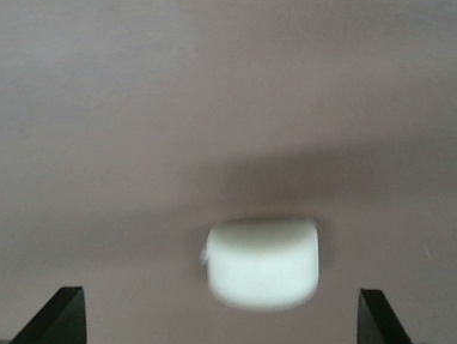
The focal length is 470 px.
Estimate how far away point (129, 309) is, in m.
0.287
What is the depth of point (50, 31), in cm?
25.1
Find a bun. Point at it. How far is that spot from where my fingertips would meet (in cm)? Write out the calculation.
Where the fingertips would meet: pixel (221, 316), depth ≈ 16.4 cm
Bun: pixel (264, 263), depth ≈ 23.5 cm
Forward = object depth - fingertip depth = 23.5 - 16.4 = 7.1 cm
Right of the fingertips ≈ 1.8 cm
Down from the fingertips ≈ 0.0 cm
Total distance = √(forward² + right² + down²) = √(7.1² + 1.8² + 0.0²) = 7.3 cm
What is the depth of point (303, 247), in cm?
23.9
